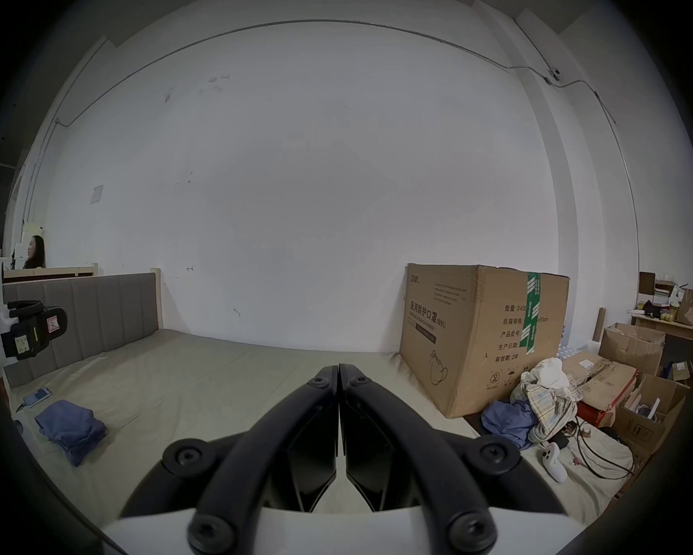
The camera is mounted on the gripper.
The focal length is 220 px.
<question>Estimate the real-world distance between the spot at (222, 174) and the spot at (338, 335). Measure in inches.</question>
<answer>approx 45.5 inches</answer>
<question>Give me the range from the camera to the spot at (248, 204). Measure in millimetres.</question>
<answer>Close to 1065 millimetres.</answer>
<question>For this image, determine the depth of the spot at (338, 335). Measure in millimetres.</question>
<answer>That's 1141 millimetres.</answer>
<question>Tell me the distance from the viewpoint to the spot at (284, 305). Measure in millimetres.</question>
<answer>1112 millimetres.</answer>
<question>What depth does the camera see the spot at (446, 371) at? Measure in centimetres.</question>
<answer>About 63.8 centimetres from the camera.</answer>
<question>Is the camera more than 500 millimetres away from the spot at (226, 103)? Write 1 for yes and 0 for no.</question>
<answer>1</answer>
